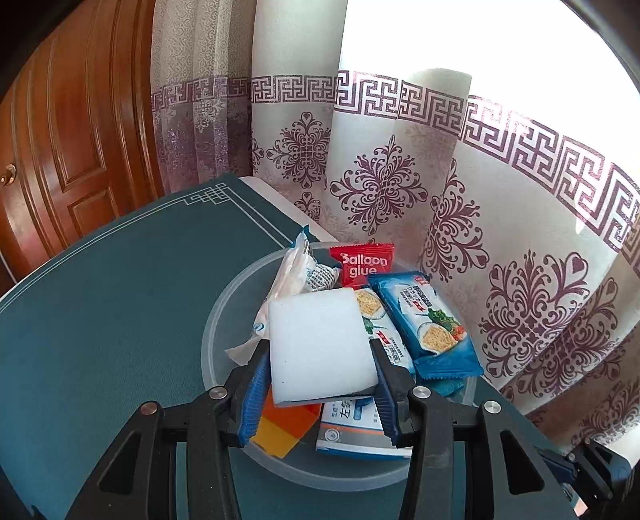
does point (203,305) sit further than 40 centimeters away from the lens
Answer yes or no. No.
